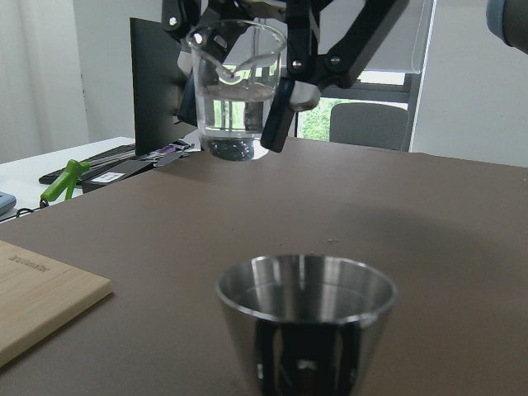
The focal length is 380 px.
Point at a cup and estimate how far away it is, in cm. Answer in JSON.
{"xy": [235, 51], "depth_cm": 17.8}
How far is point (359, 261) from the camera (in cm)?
56.5
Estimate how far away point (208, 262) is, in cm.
54.6
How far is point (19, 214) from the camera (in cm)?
74.0
